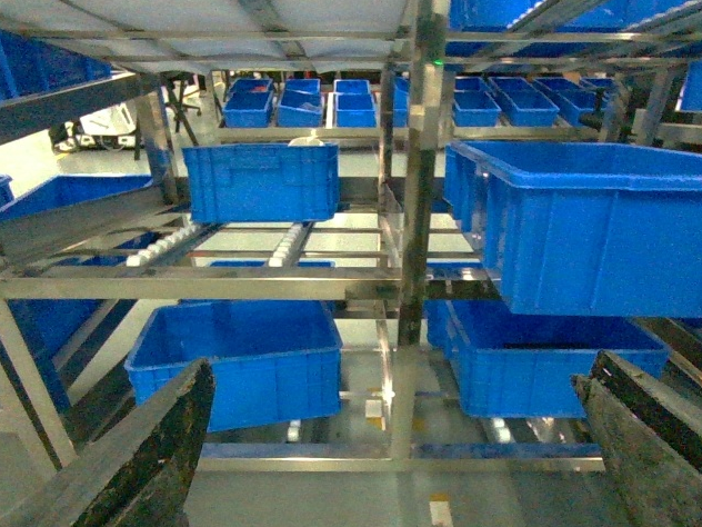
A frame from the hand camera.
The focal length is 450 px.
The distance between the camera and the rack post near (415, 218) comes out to 25 in.
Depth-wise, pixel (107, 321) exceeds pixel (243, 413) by 7 in.
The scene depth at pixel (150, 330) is 40 in.
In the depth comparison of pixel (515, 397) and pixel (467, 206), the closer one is pixel (467, 206).
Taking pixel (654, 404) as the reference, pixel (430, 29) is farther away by 18 in.
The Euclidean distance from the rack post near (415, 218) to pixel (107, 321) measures 33 in.
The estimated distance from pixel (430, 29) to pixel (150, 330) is 33 in.
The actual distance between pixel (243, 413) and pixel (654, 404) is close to 36 in.
